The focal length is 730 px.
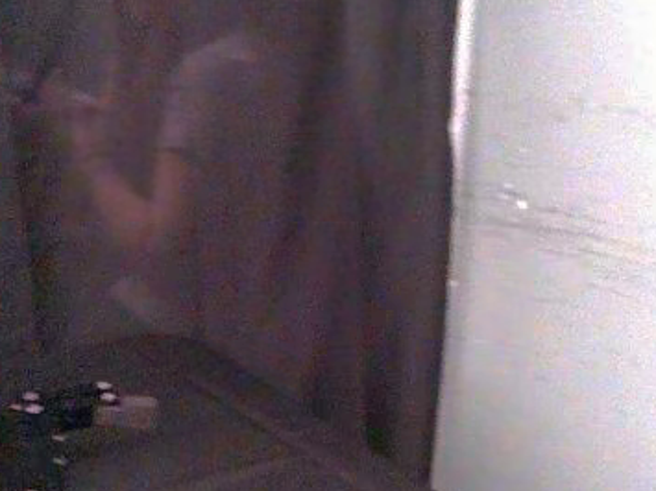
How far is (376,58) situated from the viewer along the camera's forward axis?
85.7 cm

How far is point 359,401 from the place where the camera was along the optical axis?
94.7 cm

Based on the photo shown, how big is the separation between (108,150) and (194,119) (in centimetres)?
10.3

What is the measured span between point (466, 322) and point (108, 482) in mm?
515

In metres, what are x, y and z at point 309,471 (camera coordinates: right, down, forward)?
(-0.015, 0.187, 0.587)

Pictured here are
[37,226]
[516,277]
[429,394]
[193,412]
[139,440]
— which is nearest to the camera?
[139,440]

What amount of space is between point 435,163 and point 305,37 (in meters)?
0.207

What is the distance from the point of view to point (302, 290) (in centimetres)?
91.1

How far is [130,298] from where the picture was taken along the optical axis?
0.859m

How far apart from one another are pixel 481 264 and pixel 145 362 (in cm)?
41.7

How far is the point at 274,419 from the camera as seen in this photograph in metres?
0.680

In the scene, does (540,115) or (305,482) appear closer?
(305,482)

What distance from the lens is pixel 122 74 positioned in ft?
2.577

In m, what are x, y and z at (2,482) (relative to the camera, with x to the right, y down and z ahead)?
(-0.160, 0.117, 0.341)

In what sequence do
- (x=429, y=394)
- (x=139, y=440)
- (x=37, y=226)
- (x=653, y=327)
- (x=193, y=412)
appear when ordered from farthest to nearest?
(x=429, y=394) → (x=37, y=226) → (x=653, y=327) → (x=193, y=412) → (x=139, y=440)

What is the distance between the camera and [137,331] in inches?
34.42

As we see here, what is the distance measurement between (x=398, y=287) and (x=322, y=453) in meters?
0.332

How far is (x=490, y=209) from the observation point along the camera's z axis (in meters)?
0.880

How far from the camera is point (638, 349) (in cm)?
74.5

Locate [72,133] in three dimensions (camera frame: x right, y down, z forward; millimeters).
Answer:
(-272, -118, 776)

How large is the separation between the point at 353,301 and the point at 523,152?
0.272 m

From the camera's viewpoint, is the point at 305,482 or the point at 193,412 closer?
the point at 305,482
